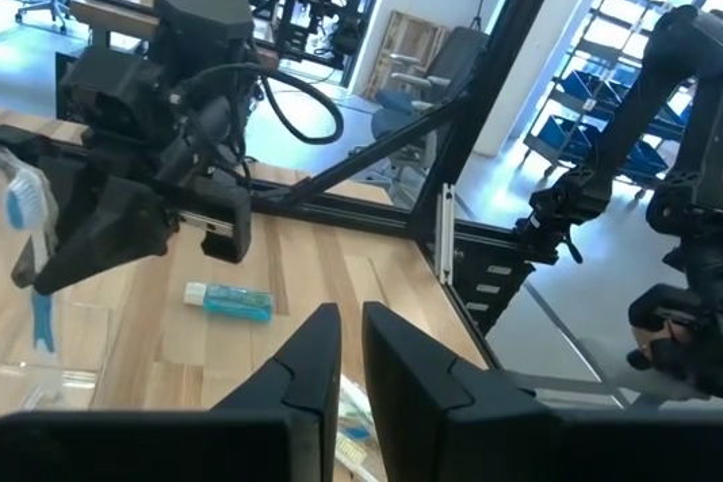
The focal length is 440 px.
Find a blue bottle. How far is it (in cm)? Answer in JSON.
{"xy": [225, 299], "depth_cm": 44.7}
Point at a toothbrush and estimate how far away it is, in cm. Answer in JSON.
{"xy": [27, 209], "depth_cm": 22.5}
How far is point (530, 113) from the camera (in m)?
3.901
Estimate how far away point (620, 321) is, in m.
2.360
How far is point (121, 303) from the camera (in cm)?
42.4
